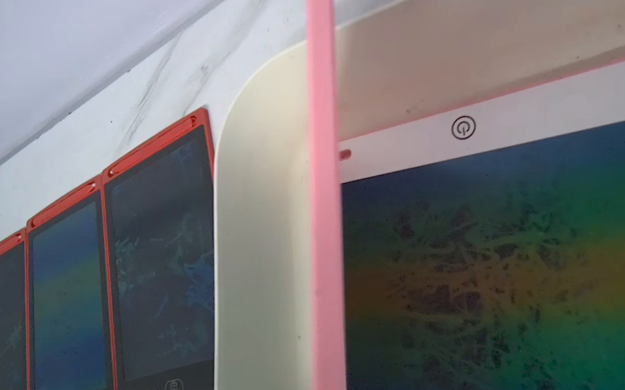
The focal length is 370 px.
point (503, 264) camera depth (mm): 187
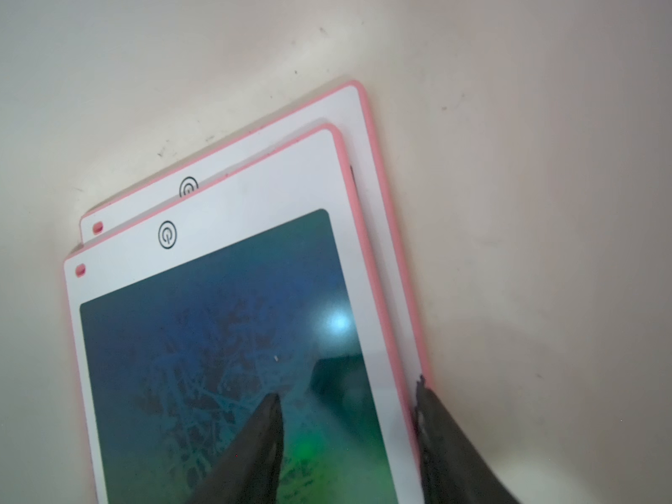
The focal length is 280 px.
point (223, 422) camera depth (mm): 118
